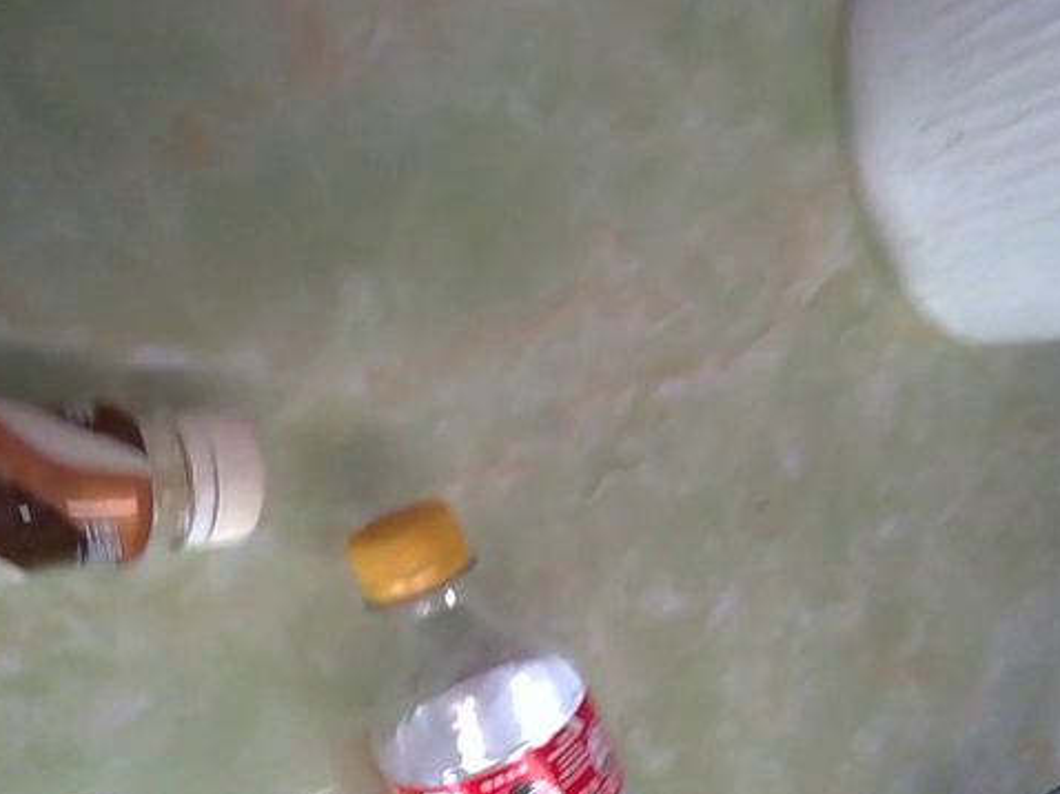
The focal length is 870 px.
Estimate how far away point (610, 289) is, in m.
0.310
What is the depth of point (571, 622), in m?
0.302
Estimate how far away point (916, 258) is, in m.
0.398
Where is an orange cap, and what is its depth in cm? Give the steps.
Pixel: (409, 548)
Endpoints: (355, 574), (463, 528)
Span in pixels = √((463 - 355)² + (574 - 528)²) = 117 px
True span ≈ 3.0 cm
Distance from the camera = focal length × true span / span in pixels = 870 × 3.0 / 117 = 22.3 cm
